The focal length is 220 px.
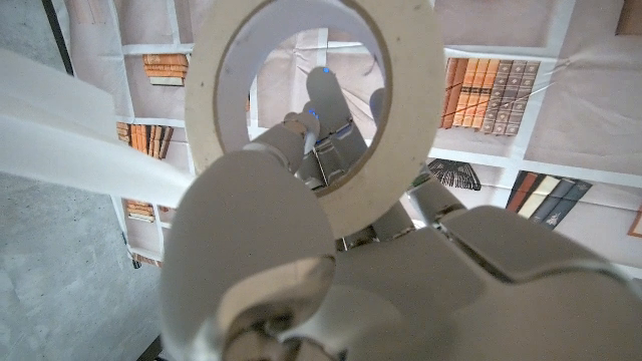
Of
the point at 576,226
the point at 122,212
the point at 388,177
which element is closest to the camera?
the point at 388,177

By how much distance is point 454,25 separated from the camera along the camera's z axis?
36.2 centimetres

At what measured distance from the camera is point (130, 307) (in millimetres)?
1083

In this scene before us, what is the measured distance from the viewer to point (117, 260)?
0.980 metres

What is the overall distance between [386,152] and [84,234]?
1.186m

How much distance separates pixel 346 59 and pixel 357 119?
102mm

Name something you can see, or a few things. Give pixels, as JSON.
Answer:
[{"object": "roll", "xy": [414, 100]}]

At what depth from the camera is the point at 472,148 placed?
0.401m

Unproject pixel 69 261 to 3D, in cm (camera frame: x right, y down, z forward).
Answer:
(-89.2, 25.0, 81.0)

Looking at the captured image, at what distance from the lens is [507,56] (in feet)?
1.164

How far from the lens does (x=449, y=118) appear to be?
39.8cm

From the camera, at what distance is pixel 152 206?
0.719 m

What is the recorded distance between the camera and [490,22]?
35.1 cm

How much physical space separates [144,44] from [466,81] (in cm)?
69.4

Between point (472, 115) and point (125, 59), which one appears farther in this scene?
point (125, 59)

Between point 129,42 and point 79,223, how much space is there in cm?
66.8

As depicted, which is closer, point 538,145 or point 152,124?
point 538,145

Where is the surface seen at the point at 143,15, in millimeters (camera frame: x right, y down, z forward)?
(-390, -356, 507)
